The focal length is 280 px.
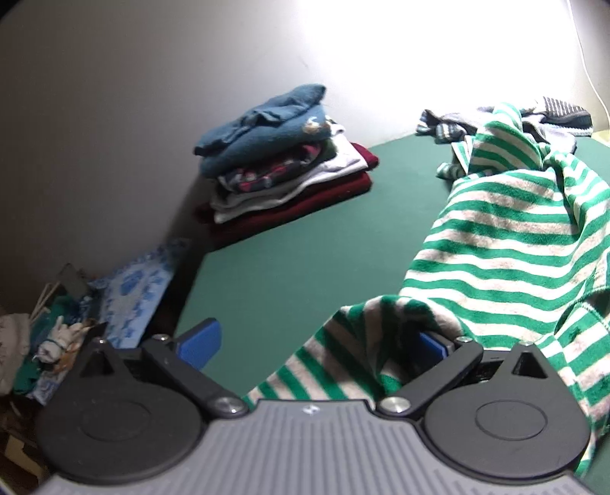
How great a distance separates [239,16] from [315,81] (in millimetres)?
227

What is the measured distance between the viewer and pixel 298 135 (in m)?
0.380

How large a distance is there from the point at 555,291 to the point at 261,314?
28.6 cm

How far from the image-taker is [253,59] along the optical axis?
1.566 ft

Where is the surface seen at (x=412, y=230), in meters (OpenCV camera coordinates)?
(0.114, -0.027, 0.317)

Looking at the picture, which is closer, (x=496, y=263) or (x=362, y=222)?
(x=496, y=263)

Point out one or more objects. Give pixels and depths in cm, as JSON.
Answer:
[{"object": "green-and-white striped knitted garment", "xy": [507, 236], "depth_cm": 20.3}, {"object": "blue-and-white printed cloth", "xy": [134, 289], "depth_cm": 50.3}, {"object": "green cloth-covered worktop", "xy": [290, 259], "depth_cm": 36.1}]

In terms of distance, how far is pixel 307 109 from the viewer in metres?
0.391

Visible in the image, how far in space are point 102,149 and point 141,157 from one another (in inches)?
4.91

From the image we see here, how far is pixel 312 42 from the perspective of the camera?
1.522ft

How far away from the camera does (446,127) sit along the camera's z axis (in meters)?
0.468

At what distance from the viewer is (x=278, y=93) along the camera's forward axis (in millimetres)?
523

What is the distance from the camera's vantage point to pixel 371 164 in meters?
0.423

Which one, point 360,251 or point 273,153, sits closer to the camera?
point 360,251

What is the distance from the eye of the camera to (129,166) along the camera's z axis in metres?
0.568

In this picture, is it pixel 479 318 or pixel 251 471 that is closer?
pixel 251 471

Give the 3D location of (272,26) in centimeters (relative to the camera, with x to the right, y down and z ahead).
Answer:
(-8.7, -46.6, 43.9)

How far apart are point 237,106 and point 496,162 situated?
50.5cm
